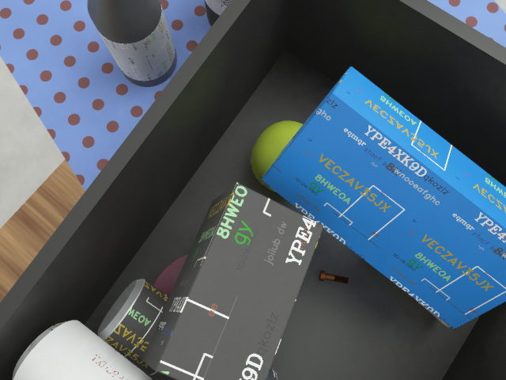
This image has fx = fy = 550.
Depth check: which is nearer the camera, the box seen at <399, 199> or the bolt seen at <332, 277>?
The box, it seems.
Depth check: which is nearer the camera, the spot at <266, 170> or the spot at <306, 202>?
The spot at <306, 202>, it seems.
Depth check: which is nearer the camera, the spot at <190, 245> or the spot at <285, 222>?
The spot at <285, 222>, it seems.
Depth to the spot at <424, 253>, please. [cm]
It's roughly 36.8 cm from the lens.
Estimate the real-world distance between the box seen at <399, 199> and the spot at <266, 170>. [cm]
Just about 13.6 cm.
Work out how far the spot at <360, 222> is from the camera's viewpoint. [cm]
The camera is 37.6 cm from the spot at <360, 222>.
